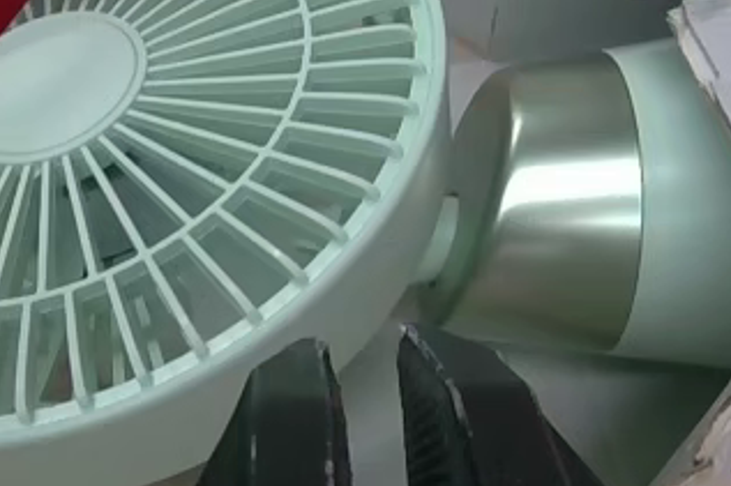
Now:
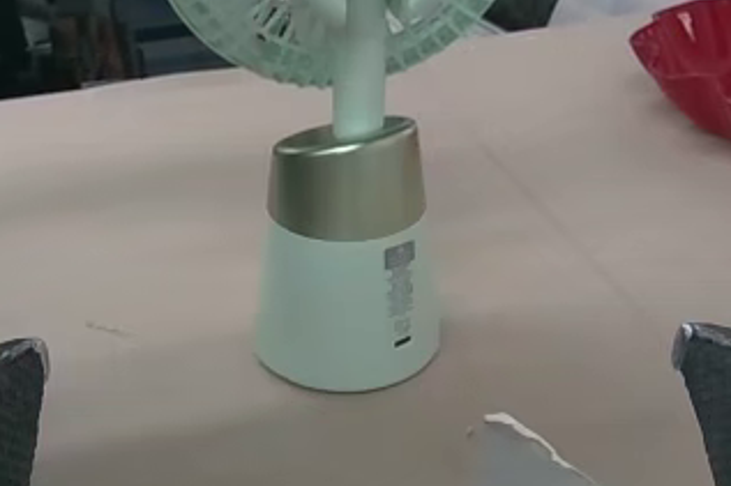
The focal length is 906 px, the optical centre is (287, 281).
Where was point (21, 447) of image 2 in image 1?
on the gripper
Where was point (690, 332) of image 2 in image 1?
on the gripper
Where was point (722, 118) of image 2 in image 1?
out of view
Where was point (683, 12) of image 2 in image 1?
out of view
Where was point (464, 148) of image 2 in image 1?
out of view
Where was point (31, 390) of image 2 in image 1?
on the gripper
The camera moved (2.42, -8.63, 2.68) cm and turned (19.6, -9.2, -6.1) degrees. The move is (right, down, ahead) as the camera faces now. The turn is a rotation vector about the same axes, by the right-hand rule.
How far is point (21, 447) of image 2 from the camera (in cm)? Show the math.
In image 1: it moves with the camera, so can't triangulate
Depth ≈ 9.2 cm
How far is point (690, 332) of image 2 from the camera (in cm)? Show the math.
In image 1: it moves with the camera, so can't triangulate
Depth ≈ 9.7 cm
